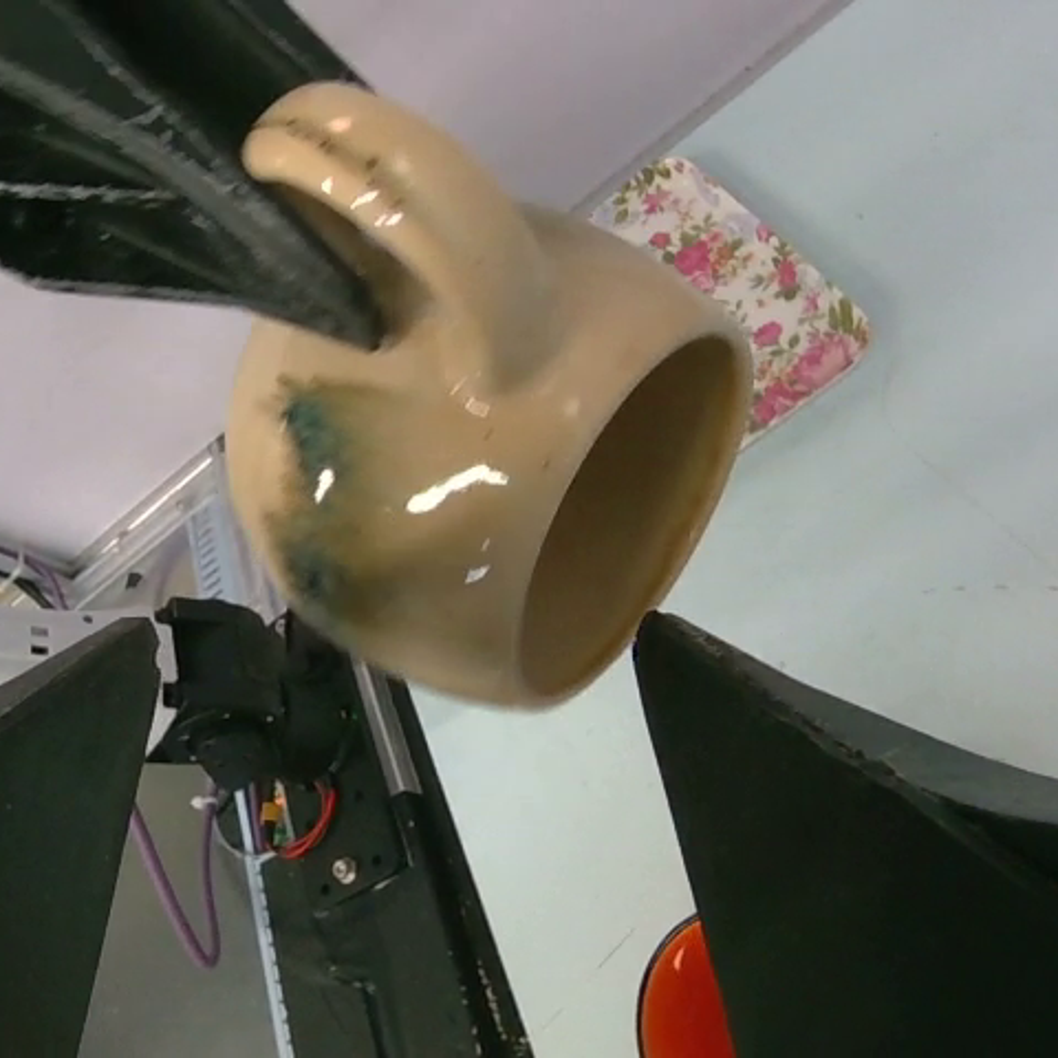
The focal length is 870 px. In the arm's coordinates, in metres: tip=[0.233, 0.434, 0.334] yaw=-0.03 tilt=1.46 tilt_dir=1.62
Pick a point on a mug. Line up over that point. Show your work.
Mug: pixel (472, 497)
Going straight down, the gripper lands at: (397, 633)
Offset right in the picture ≈ 0.025 m
Offset up in the picture ≈ 0.012 m
Picture right, in the arm's axes = (cos(yaw), sin(yaw)) = (cos(-0.03), sin(-0.03)) = (1.000, -0.030)
Picture up, in the arm's axes = (-sin(yaw), cos(yaw)) = (0.030, 1.000)
Move = offset right × picture right + offset up × picture up = 0.025 × (1.000, -0.030) + 0.012 × (0.030, 1.000) = (0.025, 0.011) m
New position = tip + move = (0.233, 0.434) + (0.025, 0.011) = (0.258, 0.445) m
Distance to move = √(0.025² + 0.011²) = 0.027 m
Lined up to begin with (within 0.02 m)? 0.027 ≥ 0.02, so no
